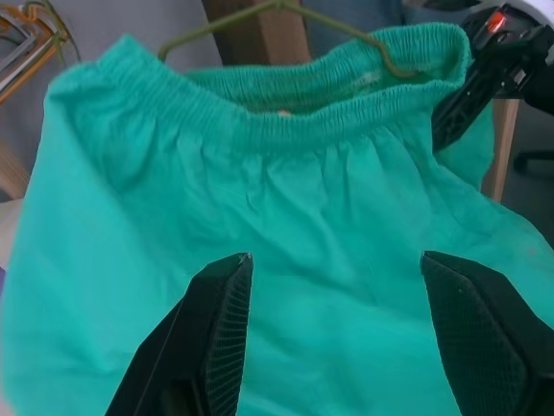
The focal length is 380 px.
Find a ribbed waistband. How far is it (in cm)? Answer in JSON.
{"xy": [254, 97], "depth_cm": 20.7}
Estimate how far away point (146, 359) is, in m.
0.066
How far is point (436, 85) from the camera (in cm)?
20.6
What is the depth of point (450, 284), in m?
0.088
